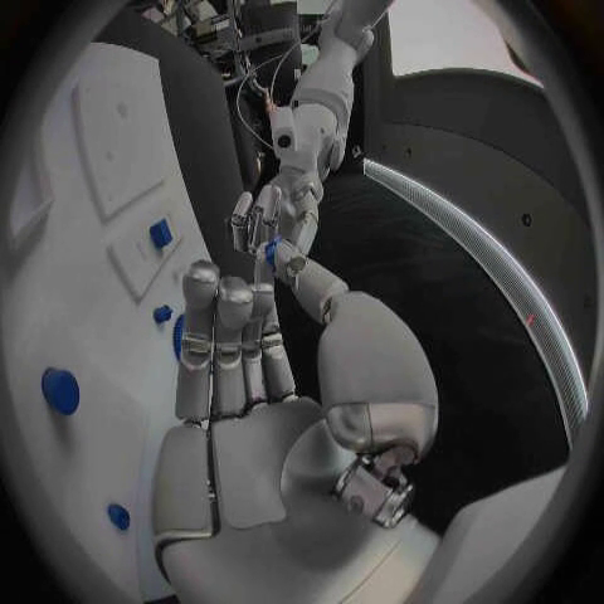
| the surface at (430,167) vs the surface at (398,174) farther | the surface at (398,174) |
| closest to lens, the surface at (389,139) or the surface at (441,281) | the surface at (441,281) |
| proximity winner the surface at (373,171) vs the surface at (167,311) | the surface at (167,311) |
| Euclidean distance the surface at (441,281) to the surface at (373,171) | 172.5 cm |
